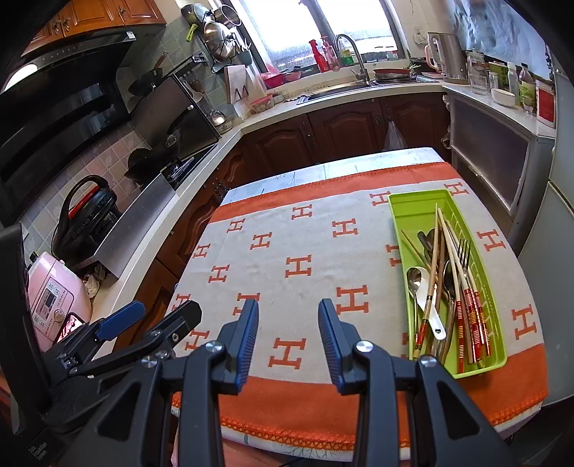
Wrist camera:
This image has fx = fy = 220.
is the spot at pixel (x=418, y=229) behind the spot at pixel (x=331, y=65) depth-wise No.
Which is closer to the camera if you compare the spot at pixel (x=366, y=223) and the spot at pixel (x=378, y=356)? Looking at the spot at pixel (x=366, y=223) and the spot at pixel (x=378, y=356), what sits nearer the lens is the spot at pixel (x=378, y=356).
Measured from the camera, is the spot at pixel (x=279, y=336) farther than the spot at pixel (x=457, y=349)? Yes.
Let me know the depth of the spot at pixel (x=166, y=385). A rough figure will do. Looking through the camera, the spot at pixel (x=166, y=385) is about 6 cm away.
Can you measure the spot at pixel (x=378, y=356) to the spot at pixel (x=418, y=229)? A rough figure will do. Measured point to point, the spot at pixel (x=378, y=356) and the spot at pixel (x=418, y=229) are 33 cm apart.
